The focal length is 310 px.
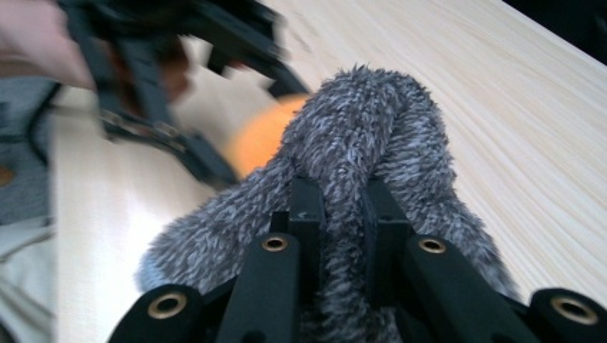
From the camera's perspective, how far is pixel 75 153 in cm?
25.7

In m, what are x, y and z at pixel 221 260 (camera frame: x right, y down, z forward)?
(-0.022, 0.024, 0.082)

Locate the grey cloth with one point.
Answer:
(371, 122)

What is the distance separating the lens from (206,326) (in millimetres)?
62

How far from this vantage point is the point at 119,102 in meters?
0.136

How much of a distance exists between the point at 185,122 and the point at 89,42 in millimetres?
151

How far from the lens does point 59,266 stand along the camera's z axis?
20.3cm

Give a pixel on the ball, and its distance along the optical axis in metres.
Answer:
(261, 140), 0.127 metres

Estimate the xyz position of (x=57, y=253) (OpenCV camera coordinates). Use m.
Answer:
(-0.165, 0.056, 0.208)

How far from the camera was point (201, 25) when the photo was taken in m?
0.165

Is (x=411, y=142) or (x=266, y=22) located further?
(x=266, y=22)

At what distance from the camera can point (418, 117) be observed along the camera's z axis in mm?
94

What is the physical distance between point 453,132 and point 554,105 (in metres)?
0.135

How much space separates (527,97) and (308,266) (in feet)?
1.224

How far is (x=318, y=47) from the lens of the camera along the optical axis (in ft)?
1.209

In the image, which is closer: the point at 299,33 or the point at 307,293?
the point at 307,293

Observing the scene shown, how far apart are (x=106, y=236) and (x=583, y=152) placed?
1.362ft

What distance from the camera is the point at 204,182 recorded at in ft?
0.503

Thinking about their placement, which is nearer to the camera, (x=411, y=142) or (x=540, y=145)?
(x=411, y=142)
